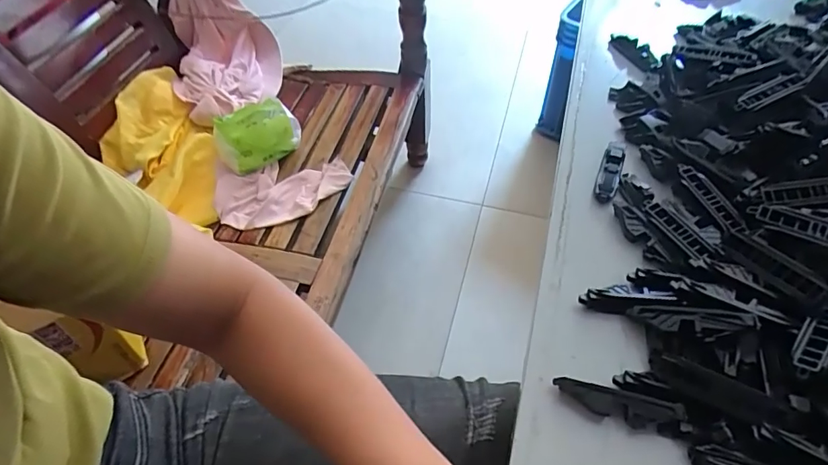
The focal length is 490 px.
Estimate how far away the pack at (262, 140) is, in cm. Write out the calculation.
Endpoints: (218, 152), (297, 119)
Physical size: about 14.6 cm
Apparent size = sqrt((297 - 218)^2 + (152 - 119)^2) = 86 px
Depth = focal length * physical size / apparent size = 490 * 14.6 / 86 = 83.2 cm
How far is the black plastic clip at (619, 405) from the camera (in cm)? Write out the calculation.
Endpoints: (552, 383), (686, 416)
Physical size: about 9.2 cm
Apparent size = sqrt((686 - 552)^2 + (416 - 383)^2) = 138 px
Depth = focal length * physical size / apparent size = 490 * 9.2 / 138 = 32.7 cm
